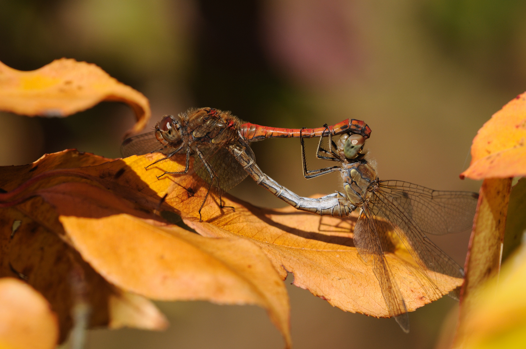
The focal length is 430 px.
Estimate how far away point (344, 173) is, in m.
0.088
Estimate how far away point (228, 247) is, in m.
0.047
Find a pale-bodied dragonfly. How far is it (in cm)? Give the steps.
Pixel: (389, 211)
Opposite edges: (301, 141), (463, 275)
Apparent size = sqrt((463 - 301)^2 + (275 - 141)^2) = 210 px
Real size ≈ 4.1 cm
Distance from the camera = focal length * real size / apparent size = 430 * 4.1 / 210 = 8.4 cm
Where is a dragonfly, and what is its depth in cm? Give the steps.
Pixel: (224, 147)
Opposite edges: (123, 143), (367, 137)
Apparent size = sqrt((367 - 123)^2 + (143 - 137)^2) = 244 px
Real size ≈ 4.7 cm
Distance from the camera = focal length * real size / apparent size = 430 * 4.7 / 244 = 8.3 cm
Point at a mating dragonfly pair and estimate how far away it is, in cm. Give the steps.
Pixel: (357, 178)
Opposite edges: (160, 121), (463, 273)
Apparent size = sqrt((463 - 160)^2 + (273 - 121)^2) = 339 px
Real size ≈ 6.6 cm
Distance from the camera = focal length * real size / apparent size = 430 * 6.6 / 339 = 8.4 cm
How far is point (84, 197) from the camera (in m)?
0.048
